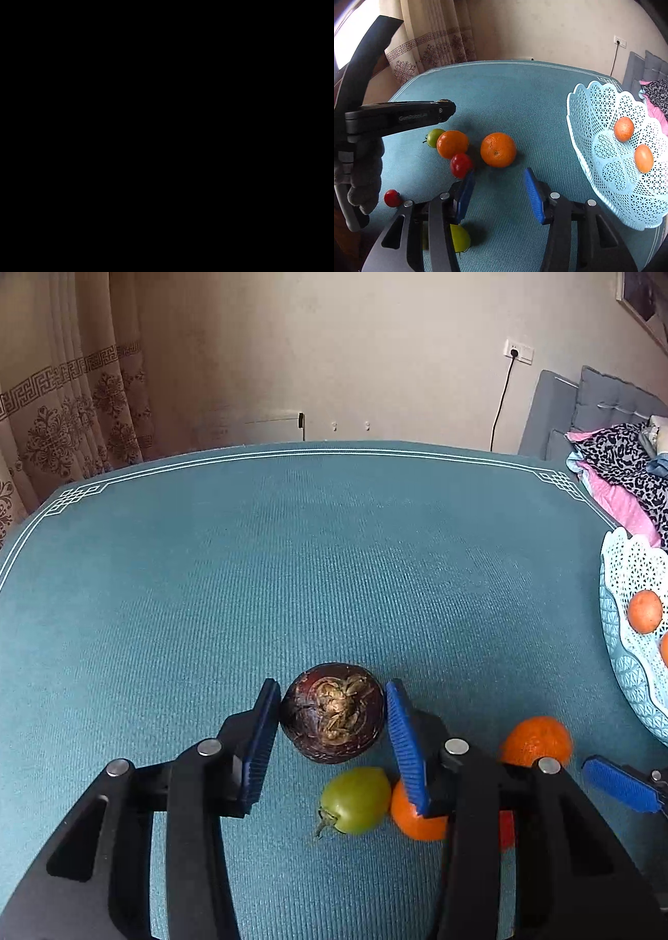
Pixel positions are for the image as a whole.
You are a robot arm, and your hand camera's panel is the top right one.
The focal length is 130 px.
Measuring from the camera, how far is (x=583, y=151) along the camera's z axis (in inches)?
4.99

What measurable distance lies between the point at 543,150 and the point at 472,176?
97 millimetres

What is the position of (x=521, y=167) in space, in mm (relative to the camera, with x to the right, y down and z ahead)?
(25, 34, 146)

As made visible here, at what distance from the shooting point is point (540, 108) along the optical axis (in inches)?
8.06

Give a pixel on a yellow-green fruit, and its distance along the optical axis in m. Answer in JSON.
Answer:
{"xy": [460, 238], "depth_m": 0.083}

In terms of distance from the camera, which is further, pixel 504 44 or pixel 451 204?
pixel 504 44

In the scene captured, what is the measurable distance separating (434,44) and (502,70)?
52.2 centimetres

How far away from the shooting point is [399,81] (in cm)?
46.2

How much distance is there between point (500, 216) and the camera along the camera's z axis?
113 mm

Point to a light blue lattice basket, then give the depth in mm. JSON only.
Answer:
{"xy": [594, 117], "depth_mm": 157}

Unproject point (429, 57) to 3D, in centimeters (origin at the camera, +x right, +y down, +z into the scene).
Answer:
(-39.7, -45.2, 53.5)

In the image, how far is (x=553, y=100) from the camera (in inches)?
8.54

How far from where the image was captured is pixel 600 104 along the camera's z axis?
155mm

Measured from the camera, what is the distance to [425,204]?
67 mm

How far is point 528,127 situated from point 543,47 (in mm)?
1223

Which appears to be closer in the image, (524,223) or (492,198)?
(524,223)

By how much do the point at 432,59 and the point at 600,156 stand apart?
0.809 m

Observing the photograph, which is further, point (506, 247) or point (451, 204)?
point (506, 247)

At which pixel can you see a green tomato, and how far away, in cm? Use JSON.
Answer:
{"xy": [435, 137], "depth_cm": 16.1}

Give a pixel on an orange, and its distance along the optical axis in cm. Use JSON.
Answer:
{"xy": [498, 149], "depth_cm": 12.8}

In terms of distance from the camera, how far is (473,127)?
0.193 metres
